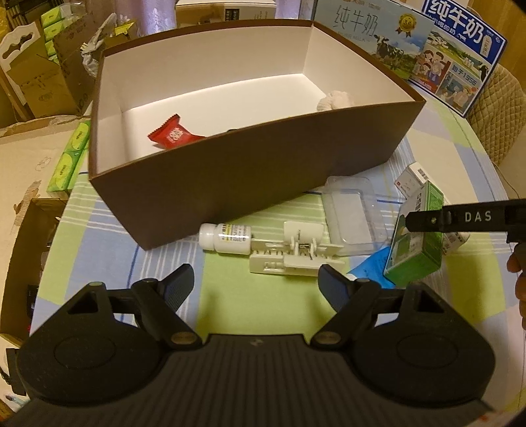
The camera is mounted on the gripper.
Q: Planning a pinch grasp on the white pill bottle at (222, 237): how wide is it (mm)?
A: Around 26 mm
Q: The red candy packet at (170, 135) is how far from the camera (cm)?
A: Around 27 cm
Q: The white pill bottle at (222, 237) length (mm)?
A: Around 48 mm
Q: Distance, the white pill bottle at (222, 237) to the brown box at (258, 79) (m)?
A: Around 0.31 m
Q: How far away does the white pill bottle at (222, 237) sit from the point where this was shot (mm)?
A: Around 215 mm
